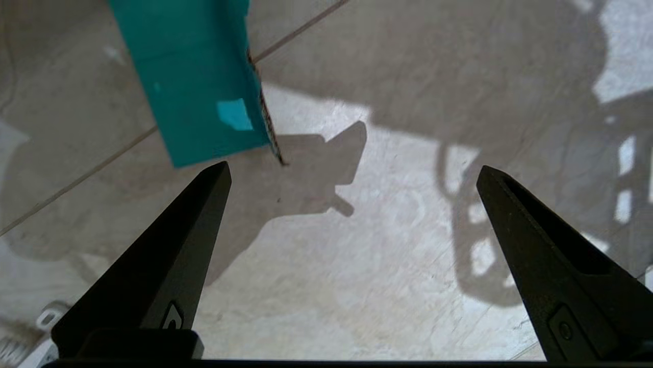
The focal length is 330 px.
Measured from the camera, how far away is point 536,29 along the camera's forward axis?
0.739 ft

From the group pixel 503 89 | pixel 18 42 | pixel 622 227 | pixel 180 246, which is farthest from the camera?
pixel 622 227

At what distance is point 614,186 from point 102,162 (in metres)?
0.387

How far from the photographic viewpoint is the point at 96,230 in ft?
0.728

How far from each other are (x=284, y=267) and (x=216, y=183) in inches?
5.88

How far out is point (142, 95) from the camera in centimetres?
20.2

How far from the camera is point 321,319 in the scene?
0.267 m

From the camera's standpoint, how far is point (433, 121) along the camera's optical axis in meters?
0.234

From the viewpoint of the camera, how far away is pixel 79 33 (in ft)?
0.619

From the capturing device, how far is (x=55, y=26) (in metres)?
0.186

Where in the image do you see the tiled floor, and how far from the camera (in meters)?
(356, 286), 0.263 meters

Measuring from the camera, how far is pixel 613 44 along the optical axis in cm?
23.6

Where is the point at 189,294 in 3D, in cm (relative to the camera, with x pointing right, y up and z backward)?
(-3.8, -2.9, -9.1)

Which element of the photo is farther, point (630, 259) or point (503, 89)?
point (630, 259)

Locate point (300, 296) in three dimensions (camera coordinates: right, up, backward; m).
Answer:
(-0.021, -0.083, -0.258)

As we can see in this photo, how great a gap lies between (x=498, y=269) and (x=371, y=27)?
217 millimetres

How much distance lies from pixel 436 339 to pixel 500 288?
0.071 m
